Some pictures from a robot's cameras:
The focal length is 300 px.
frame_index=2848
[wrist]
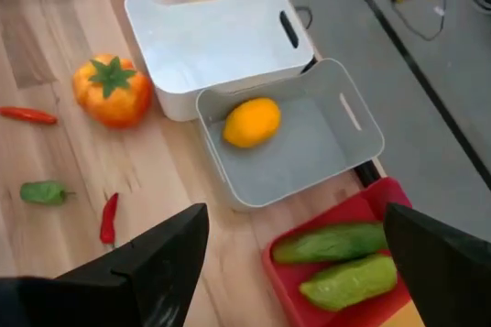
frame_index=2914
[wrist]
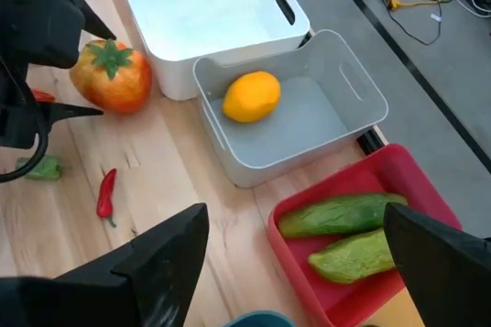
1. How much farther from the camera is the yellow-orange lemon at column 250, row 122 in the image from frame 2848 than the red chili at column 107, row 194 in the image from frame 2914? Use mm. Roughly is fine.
47 mm
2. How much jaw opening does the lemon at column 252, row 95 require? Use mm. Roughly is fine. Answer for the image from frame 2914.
66 mm
